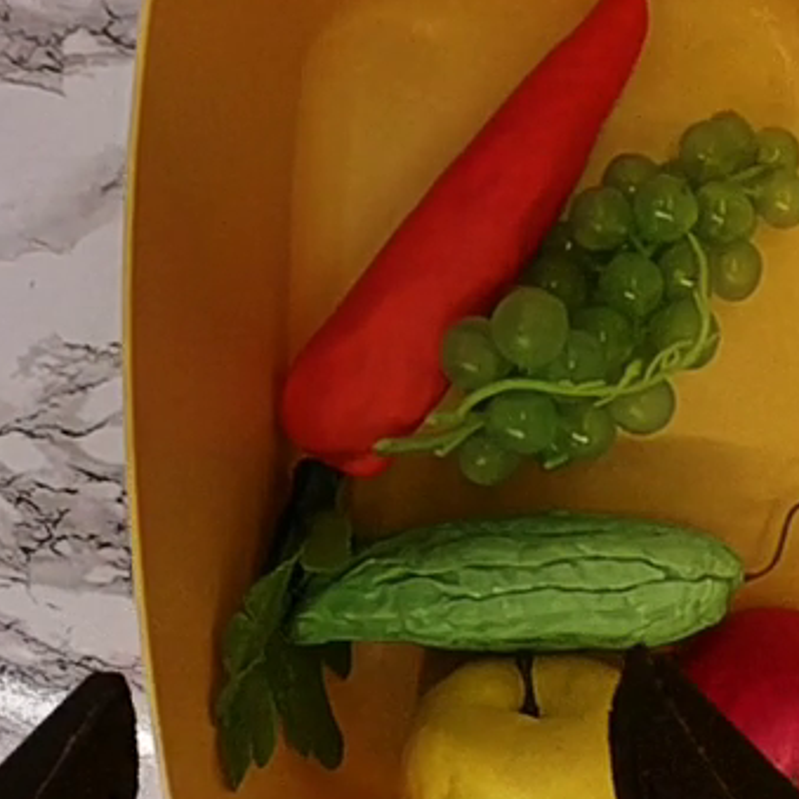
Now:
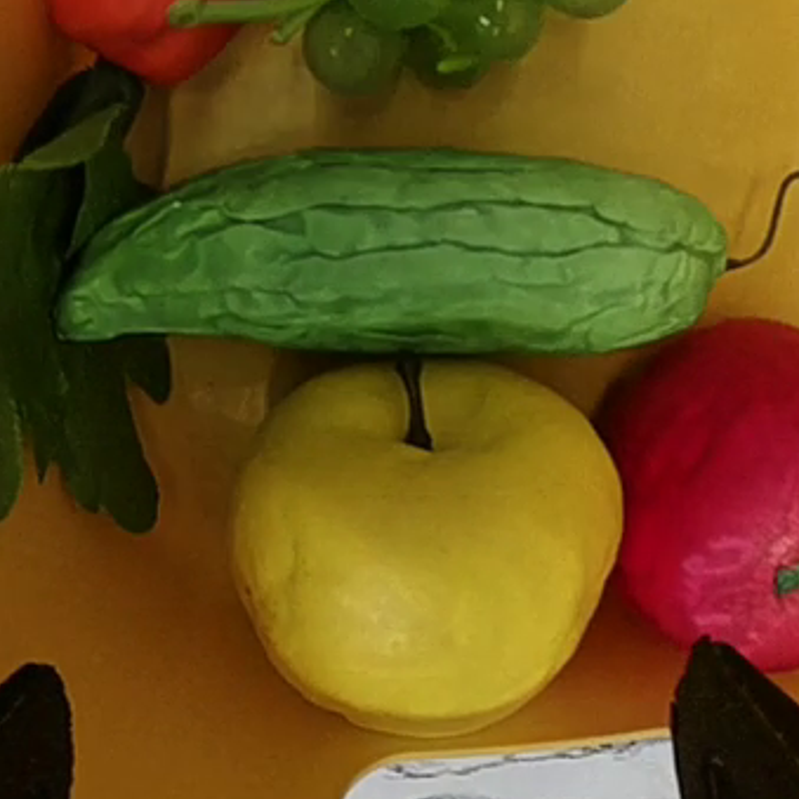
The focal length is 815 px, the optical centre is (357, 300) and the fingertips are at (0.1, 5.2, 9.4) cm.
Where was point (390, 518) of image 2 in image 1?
[512, 761]
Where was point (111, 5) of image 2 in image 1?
[331, 437]
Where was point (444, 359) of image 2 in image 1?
[547, 654]
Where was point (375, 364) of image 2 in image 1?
[502, 658]
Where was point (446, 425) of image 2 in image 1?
[549, 700]
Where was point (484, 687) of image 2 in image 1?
out of view
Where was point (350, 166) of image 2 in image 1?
[487, 535]
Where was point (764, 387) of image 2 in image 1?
[764, 664]
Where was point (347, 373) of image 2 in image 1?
[482, 664]
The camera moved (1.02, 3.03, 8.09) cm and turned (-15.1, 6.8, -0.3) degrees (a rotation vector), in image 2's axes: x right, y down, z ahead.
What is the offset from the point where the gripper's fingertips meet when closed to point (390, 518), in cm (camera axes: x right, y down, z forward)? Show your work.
In image 1: (512, 761)
Lens distortion: too large to triangulate
Estimated depth: about 12.3 cm
Right of the camera = (x - centre x) * depth / focal length = (390 - 357) * 12.3 / 815 = 0.5 cm
Down from the camera = (y - centre y) * depth / focal length = (518 - 300) * 12.3 / 815 = 3.3 cm
From the fingertips = (right, down, depth) - fingertips = (0.5, 3.3, 12.3) - (0.1, 5.2, 9.4) = (0.4, -1.9, 2.9) cm
Between the fingers? no
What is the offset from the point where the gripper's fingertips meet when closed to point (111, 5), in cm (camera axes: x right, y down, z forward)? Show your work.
In image 1: (331, 437)
Lens distortion: too large to triangulate
Estimated depth: about 13.0 cm
Right of the camera: about -4.2 cm
Down from the camera: about -5.1 cm
From the fingertips = (right, down, depth) - fingertips = (-4.2, -5.1, 13.0) - (0.1, 5.2, 9.4) = (-4.3, -10.3, 3.6) cm
Between the fingers? no
